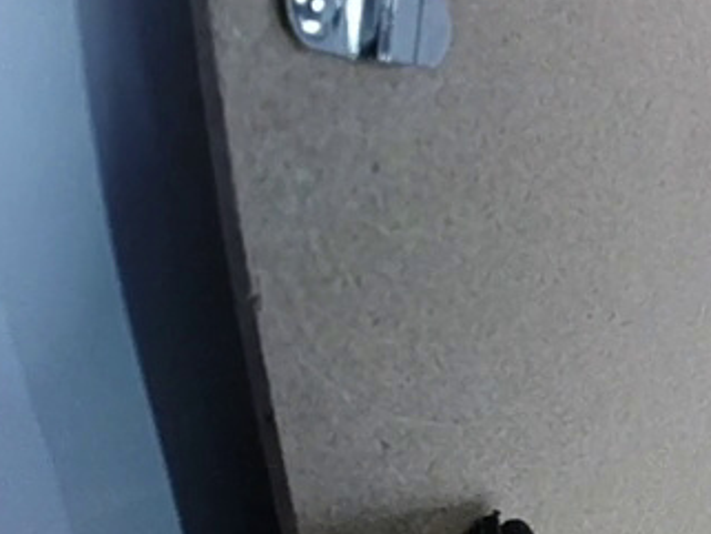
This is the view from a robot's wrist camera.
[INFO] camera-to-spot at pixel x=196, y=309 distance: 88 millimeters
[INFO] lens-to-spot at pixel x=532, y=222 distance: 116 millimeters
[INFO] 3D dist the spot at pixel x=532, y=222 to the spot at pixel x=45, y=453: 76 millimeters
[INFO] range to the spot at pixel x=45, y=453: 75 millimeters
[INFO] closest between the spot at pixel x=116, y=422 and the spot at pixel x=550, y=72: the spot at pixel x=116, y=422
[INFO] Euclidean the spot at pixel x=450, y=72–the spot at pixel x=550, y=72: 27 millimeters
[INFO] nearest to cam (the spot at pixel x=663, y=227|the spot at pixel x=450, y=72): the spot at pixel x=450, y=72
